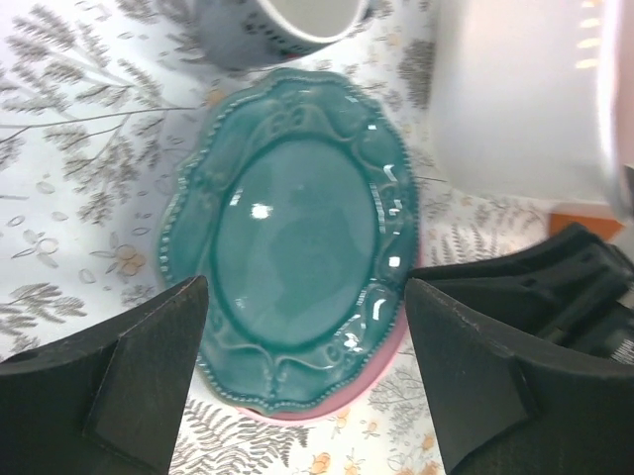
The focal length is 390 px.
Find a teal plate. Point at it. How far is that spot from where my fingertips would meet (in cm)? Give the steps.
Where the fingertips would meet: pixel (305, 288), depth ≈ 14.9 cm
Teal plate: pixel (293, 207), depth ≈ 23.6 cm
Ahead = object depth - fingertip depth = 23.6 - 14.9 = 8.7 cm
Right of the fingertips ≈ -0.8 cm
Down from the fingertips ≈ -3.8 cm
Total distance = √(ahead² + right² + down²) = √(8.7² + (-0.8)² + (-3.8)²) = 9.5 cm
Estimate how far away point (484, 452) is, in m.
0.083
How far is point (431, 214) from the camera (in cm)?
36.2
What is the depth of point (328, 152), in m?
0.245
